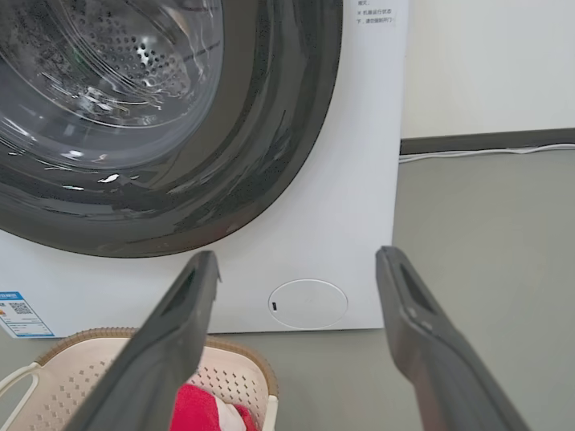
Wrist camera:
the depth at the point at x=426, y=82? 100.9 centimeters
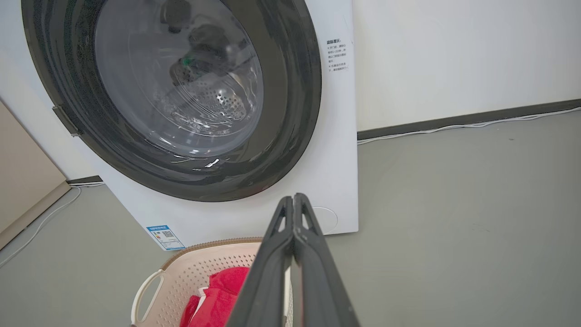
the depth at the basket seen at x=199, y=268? 57.3 centimeters
